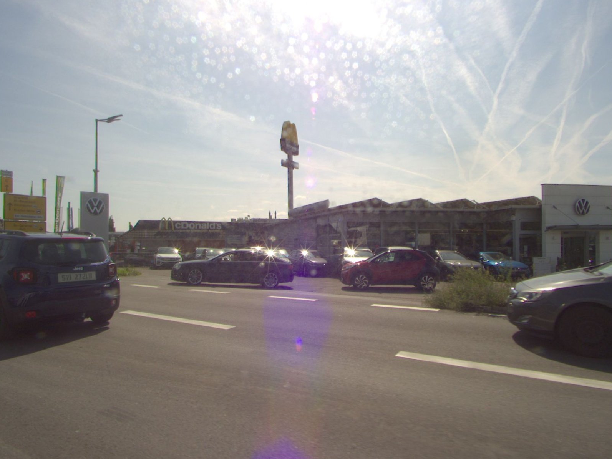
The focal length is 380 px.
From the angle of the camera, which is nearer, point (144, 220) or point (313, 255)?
point (313, 255)

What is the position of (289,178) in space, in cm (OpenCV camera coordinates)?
(-175, -508, 3888)

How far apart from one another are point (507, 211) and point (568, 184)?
327 centimetres

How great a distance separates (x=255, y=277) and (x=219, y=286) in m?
1.34

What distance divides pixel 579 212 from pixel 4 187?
32915 mm

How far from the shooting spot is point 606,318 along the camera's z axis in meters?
4.58

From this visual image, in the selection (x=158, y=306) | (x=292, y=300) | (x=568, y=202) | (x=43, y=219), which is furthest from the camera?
(x=43, y=219)

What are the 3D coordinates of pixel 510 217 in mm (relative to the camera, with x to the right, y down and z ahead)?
(11865, -670, 22080)

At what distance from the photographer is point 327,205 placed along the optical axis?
25183mm

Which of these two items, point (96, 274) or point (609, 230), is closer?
point (96, 274)

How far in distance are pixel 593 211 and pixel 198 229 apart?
107ft

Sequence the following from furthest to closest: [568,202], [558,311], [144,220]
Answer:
[144,220]
[568,202]
[558,311]

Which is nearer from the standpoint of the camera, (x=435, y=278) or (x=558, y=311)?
(x=558, y=311)

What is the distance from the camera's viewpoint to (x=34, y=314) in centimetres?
519

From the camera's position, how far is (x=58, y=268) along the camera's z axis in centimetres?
551

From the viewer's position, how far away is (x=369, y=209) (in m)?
21.4

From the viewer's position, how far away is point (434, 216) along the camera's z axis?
2358 cm

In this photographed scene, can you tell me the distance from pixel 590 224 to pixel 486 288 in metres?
18.1

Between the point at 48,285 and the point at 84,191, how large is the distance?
52.9 feet

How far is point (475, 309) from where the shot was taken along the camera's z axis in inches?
306

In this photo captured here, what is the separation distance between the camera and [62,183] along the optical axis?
4203 centimetres

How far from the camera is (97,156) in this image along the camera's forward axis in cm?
2112

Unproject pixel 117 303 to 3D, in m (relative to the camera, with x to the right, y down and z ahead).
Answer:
(-3.15, 1.19, 6.24)
